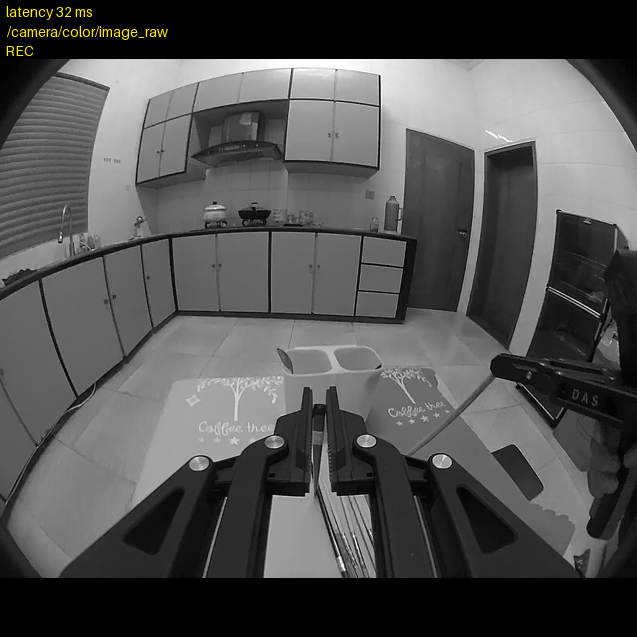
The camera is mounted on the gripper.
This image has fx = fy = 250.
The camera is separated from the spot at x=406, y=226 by 2.28 metres.
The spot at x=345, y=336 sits 1.87 metres from the camera.
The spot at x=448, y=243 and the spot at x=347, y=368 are 2.64 metres apart.
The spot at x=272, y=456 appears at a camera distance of 0.07 metres.
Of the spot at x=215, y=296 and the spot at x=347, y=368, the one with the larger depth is the spot at x=215, y=296.
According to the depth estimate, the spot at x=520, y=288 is 1.75 metres from the camera.
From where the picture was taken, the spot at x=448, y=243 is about 2.35 metres away.
